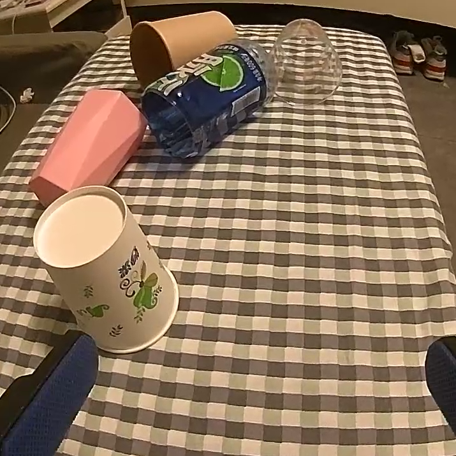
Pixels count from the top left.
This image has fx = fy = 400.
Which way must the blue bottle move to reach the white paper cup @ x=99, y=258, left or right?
left
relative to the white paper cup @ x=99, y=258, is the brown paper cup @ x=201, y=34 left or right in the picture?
right
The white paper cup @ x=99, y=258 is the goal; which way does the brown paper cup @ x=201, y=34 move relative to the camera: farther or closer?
closer
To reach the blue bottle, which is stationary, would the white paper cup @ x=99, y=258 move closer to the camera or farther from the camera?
farther
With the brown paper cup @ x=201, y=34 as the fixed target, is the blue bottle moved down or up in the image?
up
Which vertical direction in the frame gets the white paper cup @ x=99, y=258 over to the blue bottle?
up
